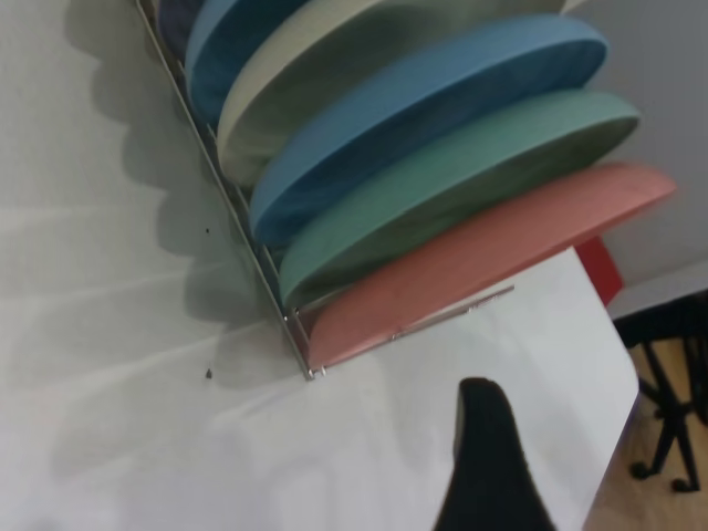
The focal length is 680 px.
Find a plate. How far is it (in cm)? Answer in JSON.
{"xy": [551, 135], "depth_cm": 24.8}
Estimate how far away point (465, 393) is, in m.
0.125
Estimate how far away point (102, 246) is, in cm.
30.5
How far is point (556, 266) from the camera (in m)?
0.664
